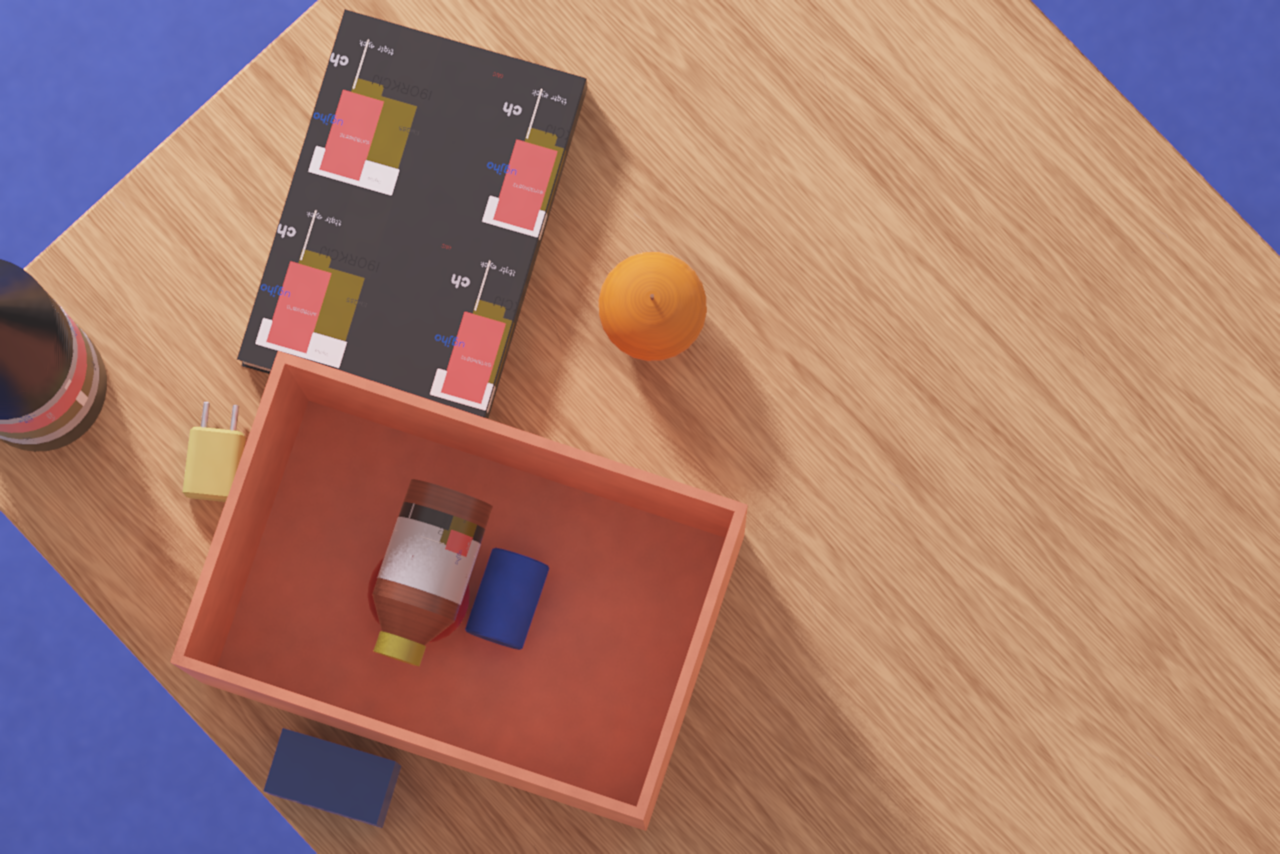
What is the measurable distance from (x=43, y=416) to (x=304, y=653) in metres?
0.239

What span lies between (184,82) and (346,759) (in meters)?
1.072

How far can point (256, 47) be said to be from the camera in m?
3.662

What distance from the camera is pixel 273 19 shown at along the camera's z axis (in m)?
3.665

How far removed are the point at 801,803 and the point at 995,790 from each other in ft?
0.406

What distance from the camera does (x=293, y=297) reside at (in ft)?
9.167

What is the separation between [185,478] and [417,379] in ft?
0.532

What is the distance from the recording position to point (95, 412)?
2.800m

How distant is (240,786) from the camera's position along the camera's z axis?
11.751 feet

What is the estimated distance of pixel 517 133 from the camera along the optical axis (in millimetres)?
2806

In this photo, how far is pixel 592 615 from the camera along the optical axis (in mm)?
2792

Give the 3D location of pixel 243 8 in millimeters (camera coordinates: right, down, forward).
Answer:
(-334, -352, 3667)

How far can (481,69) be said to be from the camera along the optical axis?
2.812 meters

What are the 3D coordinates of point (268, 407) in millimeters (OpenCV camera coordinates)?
(-225, -12, 2643)
